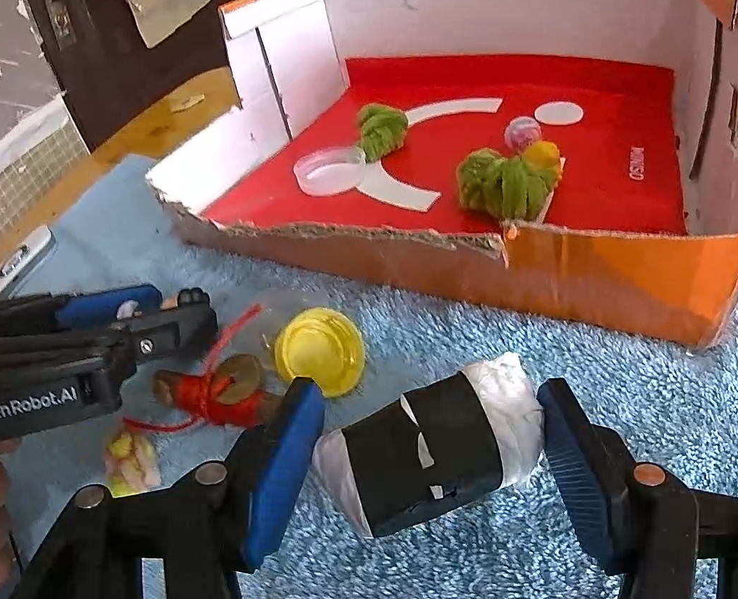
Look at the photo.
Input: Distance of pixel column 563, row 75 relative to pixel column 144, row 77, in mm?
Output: 1373 millimeters
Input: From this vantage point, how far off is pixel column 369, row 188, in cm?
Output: 23.1 centimeters
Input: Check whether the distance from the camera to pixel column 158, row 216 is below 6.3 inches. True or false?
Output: false
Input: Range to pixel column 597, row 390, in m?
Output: 0.128 meters
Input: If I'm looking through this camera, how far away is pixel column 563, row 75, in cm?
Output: 25.5 centimeters
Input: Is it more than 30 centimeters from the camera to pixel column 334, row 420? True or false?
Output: false
